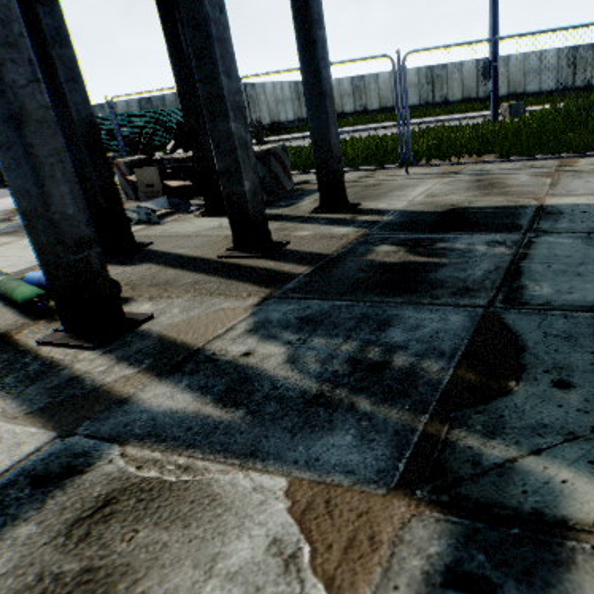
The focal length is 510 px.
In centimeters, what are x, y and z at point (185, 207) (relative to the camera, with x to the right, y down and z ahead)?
(-185, -152, 940)

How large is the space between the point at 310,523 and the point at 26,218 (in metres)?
3.18

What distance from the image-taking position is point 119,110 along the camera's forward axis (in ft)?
144

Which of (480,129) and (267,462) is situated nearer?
(267,462)

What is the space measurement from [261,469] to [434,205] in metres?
5.64

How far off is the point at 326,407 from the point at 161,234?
5.84 metres

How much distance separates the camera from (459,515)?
1.79 metres

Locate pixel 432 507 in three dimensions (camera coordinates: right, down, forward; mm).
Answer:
(529, 818, 1857)

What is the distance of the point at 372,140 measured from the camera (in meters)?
15.7

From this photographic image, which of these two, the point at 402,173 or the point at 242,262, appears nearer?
the point at 242,262

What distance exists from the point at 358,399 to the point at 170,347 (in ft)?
5.50

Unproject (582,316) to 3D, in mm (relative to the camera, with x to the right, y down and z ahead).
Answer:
(1895, 130, 3119)

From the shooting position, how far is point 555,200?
630cm

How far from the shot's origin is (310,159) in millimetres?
14108

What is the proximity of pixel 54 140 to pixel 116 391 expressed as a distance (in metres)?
1.84

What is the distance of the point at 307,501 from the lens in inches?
80.3

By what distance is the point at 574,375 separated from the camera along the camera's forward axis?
2502 mm

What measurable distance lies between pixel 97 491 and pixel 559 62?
44275 millimetres

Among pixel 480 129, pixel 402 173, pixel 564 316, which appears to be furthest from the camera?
pixel 480 129

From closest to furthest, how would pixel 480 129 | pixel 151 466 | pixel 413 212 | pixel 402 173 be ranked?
1. pixel 151 466
2. pixel 413 212
3. pixel 402 173
4. pixel 480 129

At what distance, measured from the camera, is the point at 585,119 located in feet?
35.7

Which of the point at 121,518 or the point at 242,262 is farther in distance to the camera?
the point at 242,262

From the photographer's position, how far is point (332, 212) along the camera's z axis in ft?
24.6
